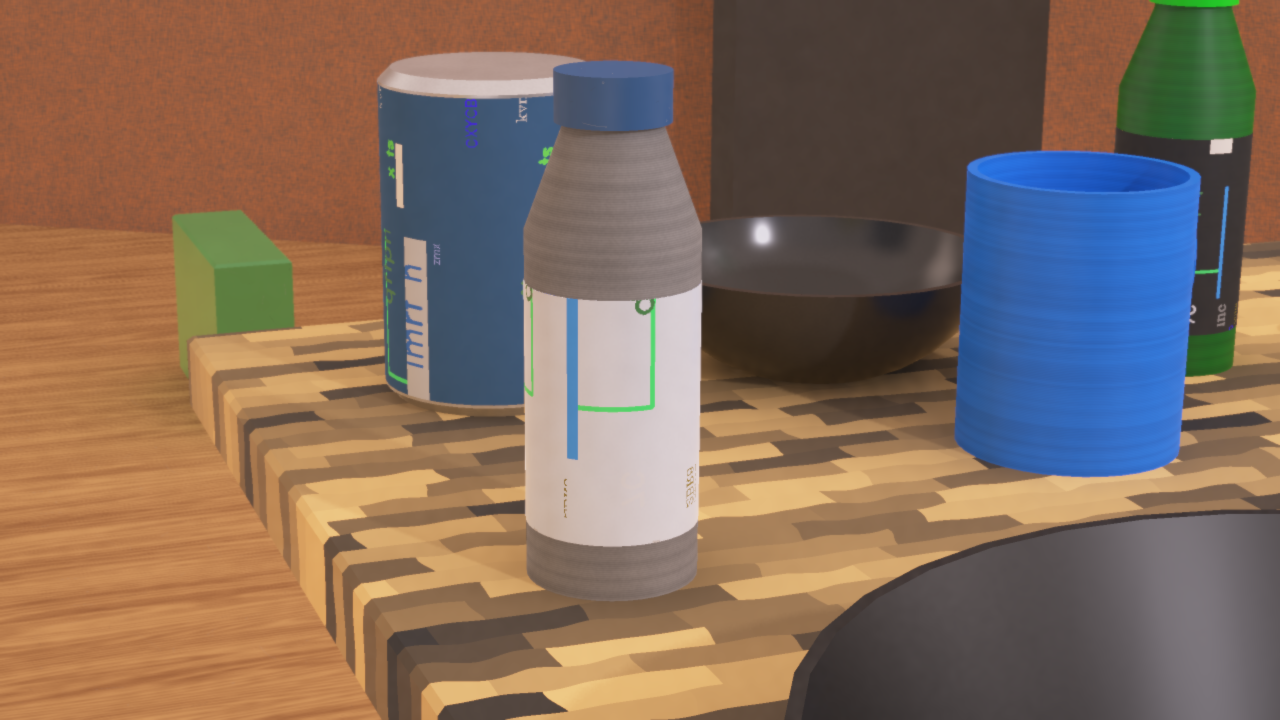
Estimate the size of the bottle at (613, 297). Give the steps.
Physical span ≈ 13.7 cm
Edge pixels: (613, 61), (613, 600)
Apparent span = 600 - 61 = 539 px
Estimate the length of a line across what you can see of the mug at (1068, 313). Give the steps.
Physical span ≈ 6.8 cm
Edge pixels: (961, 308), (1189, 319)
Apparent span = √((1189 - 961)² + (319 - 308)²) = 228 px
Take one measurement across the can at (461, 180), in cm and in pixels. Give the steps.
Physical span ≈ 12.0 cm
Edge pixels: (423, 408), (484, 52)
Apparent span = √((484 - 423)² + (408 - 52)²) = 361 px
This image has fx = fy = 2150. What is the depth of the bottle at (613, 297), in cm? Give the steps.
Distance from the camera = focal length × physical span / apparent span = 2150 × 13.7 / 539 = 54.6 cm
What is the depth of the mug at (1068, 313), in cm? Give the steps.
Distance from the camera = focal length × physical span / apparent span = 2150 × 6.8 / 228 = 64.1 cm
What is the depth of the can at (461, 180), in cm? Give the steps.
Distance from the camera = focal length × physical span / apparent span = 2150 × 12.0 / 361 = 71.5 cm
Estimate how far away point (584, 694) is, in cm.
49.6
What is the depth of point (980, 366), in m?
0.657
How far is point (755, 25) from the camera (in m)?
3.127
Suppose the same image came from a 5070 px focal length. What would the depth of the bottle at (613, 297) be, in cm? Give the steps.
Distance from the camera = focal length × physical span / apparent span = 5070 × 13.7 / 539 = 128.9 cm
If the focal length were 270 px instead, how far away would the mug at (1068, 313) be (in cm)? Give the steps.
Distance from the camera = focal length × physical span / apparent span = 270 × 6.8 / 228 = 8.1 cm
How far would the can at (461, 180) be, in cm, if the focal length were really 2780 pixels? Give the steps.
Distance from the camera = focal length × physical span / apparent span = 2780 × 12.0 / 361 = 92.4 cm
